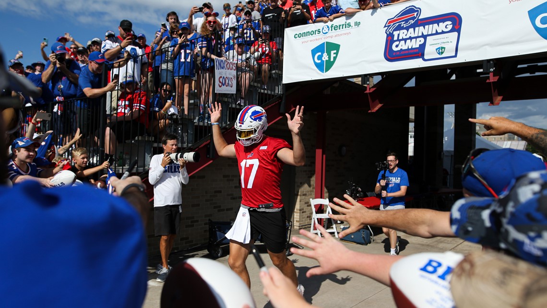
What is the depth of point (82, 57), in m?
6.89
